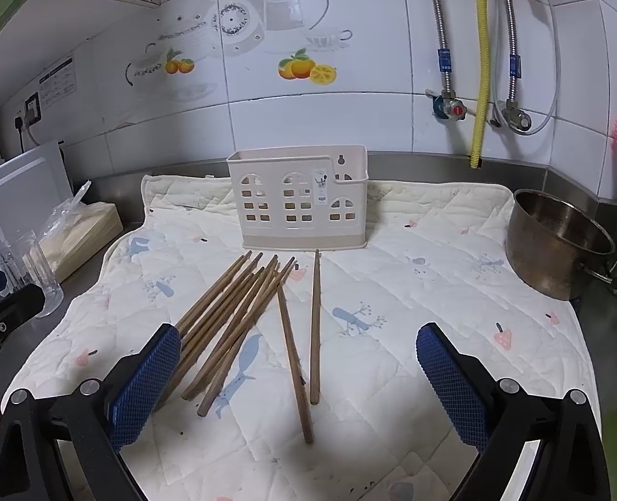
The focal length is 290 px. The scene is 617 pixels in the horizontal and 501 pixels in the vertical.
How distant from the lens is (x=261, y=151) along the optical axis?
1.362 feet

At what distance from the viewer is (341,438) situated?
7.58 inches

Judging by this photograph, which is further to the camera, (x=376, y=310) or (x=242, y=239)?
(x=242, y=239)

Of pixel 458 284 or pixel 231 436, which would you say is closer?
pixel 231 436

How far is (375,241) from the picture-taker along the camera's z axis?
0.441m

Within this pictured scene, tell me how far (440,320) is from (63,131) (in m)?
0.901

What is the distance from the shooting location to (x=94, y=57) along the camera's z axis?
0.408 m

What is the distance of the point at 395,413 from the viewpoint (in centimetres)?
20.7

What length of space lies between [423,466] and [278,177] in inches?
14.15

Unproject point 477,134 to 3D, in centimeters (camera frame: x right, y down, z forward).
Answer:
(30.7, -20.5, 43.0)

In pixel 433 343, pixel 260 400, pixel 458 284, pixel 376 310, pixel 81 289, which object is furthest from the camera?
pixel 81 289

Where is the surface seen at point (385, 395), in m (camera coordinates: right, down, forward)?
(0.068, 0.125, 0.223)

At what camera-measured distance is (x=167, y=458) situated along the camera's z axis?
0.563 feet

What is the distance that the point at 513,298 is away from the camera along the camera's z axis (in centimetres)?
30.1

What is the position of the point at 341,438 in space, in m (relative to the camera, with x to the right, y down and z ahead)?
(0.028, 0.147, 0.193)

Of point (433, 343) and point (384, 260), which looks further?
point (384, 260)

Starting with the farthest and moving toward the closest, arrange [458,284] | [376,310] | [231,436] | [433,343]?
[458,284], [376,310], [231,436], [433,343]

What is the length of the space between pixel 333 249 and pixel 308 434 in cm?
27.6

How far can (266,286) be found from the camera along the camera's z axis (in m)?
0.362

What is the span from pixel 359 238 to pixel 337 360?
20.8cm

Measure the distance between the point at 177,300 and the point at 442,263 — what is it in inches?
14.28

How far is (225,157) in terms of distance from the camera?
1.730 ft

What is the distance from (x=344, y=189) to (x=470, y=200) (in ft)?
0.853
